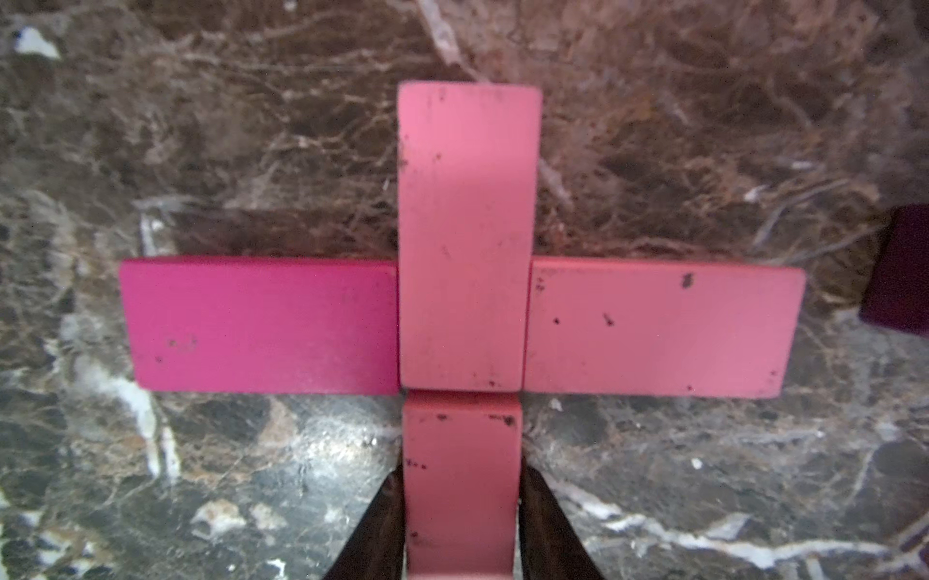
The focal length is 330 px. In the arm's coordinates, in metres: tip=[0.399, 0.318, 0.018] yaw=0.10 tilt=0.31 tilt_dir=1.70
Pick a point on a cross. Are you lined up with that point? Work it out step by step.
Cross: pixel (262, 326)
Where the gripper would land: (462, 483)
Error right in the image ≈ -0.045 m
Error up in the image ≈ 0.048 m
Image right, in the arm's axes = (cos(yaw), sin(yaw)) = (cos(0.10), sin(0.10)) = (0.995, 0.100)
Image up, in the arm's axes = (-sin(yaw), cos(yaw)) = (-0.100, 0.995)
Move = error right × image right + error up × image up = -0.045 × (0.995, 0.100) + 0.048 × (-0.100, 0.995) = (-0.050, 0.043) m
Target = tip + move = (0.399, 0.318) + (-0.050, 0.043) = (0.349, 0.361) m
Distance to move = √((-0.050)² + 0.043²) = 0.066 m
Lined up (within 0.02 m)? 0.066 ≥ 0.02, so no
